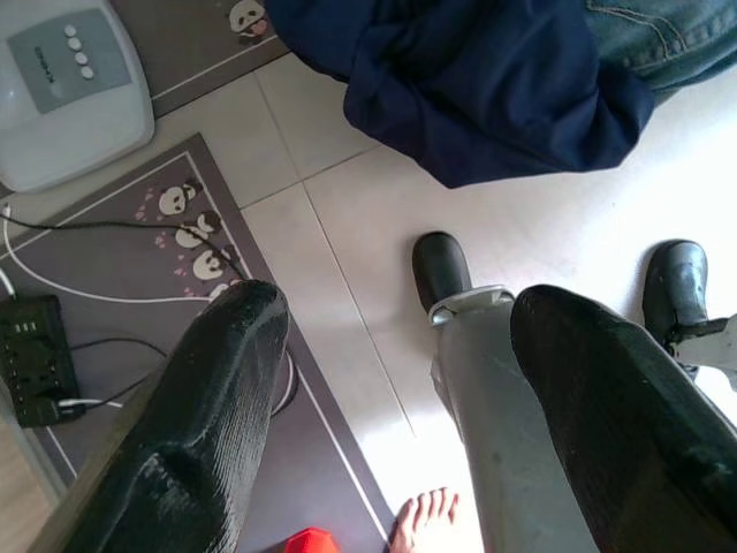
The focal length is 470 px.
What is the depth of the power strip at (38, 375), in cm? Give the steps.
Physical size ≈ 19.1 cm
Endpoints: (20, 298), (50, 424)
Size in pixels = √((50 − 20)² + (424 − 298)²) = 130 px
Distance = focal length × physical size / size in pixels = 470 × 19.1 / 130 = 69.1 cm
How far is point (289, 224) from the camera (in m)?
0.663
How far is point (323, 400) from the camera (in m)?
0.688
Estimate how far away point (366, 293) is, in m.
0.667
